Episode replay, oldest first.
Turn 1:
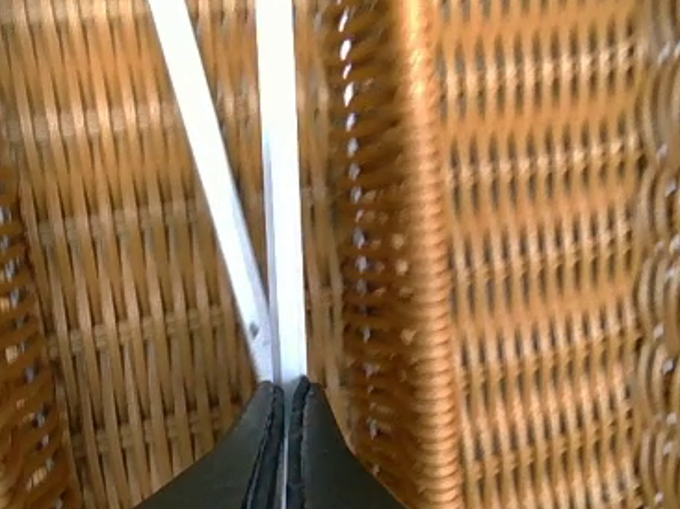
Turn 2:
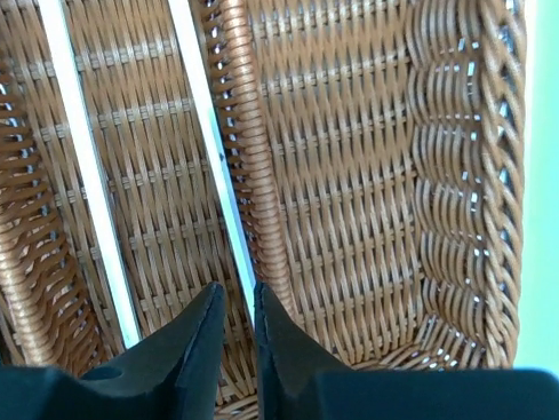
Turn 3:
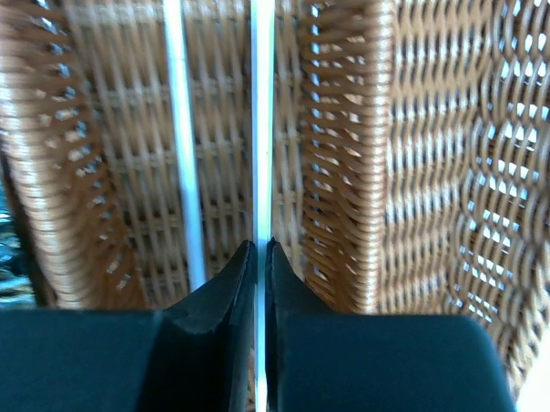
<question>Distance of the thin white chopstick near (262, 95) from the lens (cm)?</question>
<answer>13.6</answer>
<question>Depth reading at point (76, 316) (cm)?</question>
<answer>3.4</answer>
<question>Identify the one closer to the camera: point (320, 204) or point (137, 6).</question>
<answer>point (137, 6)</answer>
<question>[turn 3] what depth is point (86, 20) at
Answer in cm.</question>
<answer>11.3</answer>
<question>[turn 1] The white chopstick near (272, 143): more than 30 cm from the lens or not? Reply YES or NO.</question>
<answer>NO</answer>
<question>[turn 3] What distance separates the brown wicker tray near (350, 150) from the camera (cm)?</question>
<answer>11.8</answer>
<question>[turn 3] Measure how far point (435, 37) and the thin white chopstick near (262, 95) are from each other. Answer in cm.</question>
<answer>8.4</answer>
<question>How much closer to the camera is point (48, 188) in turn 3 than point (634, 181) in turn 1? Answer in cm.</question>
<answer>13.8</answer>
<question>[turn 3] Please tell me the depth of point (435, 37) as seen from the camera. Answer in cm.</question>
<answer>15.5</answer>
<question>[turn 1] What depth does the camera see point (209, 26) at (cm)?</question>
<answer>17.5</answer>
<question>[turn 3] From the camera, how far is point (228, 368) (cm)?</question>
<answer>6.9</answer>
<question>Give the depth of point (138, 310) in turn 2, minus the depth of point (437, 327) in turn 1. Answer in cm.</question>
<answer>6.0</answer>
